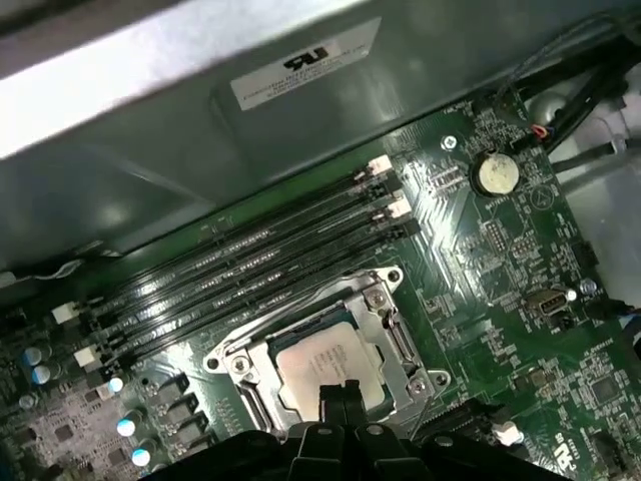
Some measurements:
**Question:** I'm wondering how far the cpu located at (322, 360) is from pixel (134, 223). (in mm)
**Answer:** 98 millimetres.

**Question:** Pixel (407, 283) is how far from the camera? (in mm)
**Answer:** 192 millimetres.

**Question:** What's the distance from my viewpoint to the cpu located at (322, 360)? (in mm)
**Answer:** 181 millimetres.

